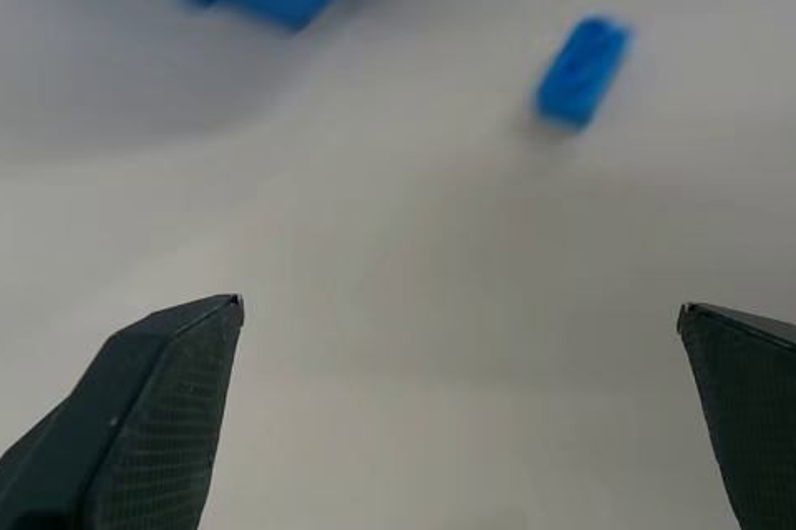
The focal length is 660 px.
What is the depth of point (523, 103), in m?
0.194
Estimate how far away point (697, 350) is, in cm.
9.6
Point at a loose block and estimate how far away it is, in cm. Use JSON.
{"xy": [584, 68], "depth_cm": 18.4}
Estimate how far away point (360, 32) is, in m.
0.224
